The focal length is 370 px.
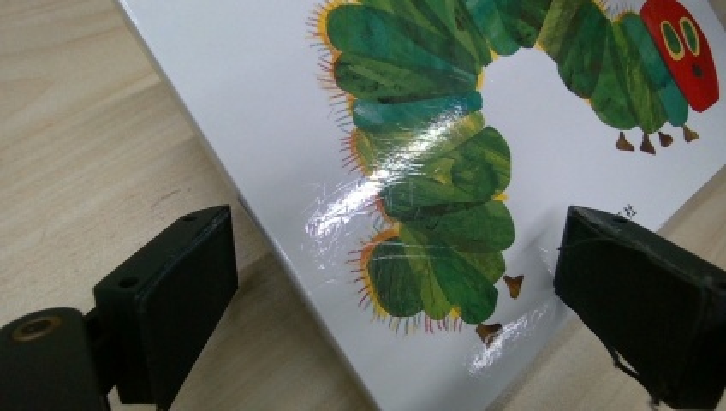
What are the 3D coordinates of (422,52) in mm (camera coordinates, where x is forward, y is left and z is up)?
(96, -15, 40)

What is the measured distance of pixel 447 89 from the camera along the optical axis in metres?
0.096

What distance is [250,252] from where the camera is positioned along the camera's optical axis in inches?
4.25

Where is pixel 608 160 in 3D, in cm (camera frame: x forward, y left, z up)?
(11.1, -7.4, 1.4)

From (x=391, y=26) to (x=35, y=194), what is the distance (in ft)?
0.360

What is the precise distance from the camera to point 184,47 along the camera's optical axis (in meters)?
0.080

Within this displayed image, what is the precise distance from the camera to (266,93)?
84 mm

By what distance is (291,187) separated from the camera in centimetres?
8.1

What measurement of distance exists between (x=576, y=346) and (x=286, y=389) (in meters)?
0.085

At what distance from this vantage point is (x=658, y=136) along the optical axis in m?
0.125

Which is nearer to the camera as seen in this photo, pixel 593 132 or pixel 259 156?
pixel 259 156

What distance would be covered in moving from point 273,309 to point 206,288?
0.031 metres

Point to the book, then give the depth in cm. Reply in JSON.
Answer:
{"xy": [446, 172], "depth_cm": 9.0}

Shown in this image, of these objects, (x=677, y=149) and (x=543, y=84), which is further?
(x=677, y=149)

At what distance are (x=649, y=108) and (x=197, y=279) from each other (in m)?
0.149

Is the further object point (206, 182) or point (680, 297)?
point (206, 182)

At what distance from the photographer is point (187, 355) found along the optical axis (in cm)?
6.8

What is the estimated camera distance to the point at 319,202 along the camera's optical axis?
0.268 ft
